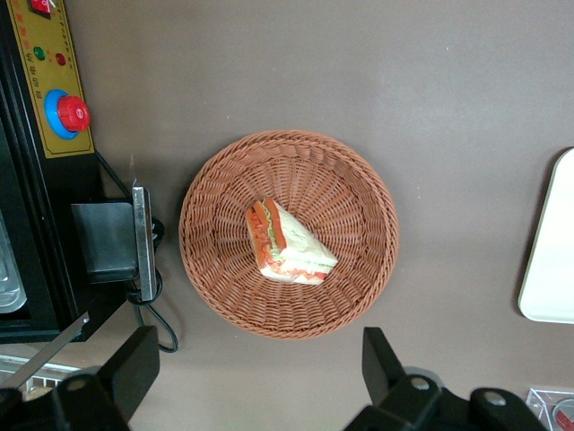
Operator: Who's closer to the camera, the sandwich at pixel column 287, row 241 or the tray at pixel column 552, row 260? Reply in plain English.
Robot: In the comparison between the sandwich at pixel column 287, row 241 and the tray at pixel column 552, row 260, the closer to the camera is the sandwich.
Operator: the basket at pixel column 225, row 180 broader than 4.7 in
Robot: Yes
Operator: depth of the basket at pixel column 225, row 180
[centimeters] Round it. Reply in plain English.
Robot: The range from the camera to the basket at pixel column 225, row 180 is 48 cm.
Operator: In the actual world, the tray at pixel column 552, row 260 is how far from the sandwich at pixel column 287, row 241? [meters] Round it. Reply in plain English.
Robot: The sandwich at pixel column 287, row 241 lies at a distance from the tray at pixel column 552, row 260 of about 0.41 m.
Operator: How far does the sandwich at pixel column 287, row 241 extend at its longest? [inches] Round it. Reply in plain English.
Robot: A ruler laid along the sandwich at pixel column 287, row 241 would read about 6 in.
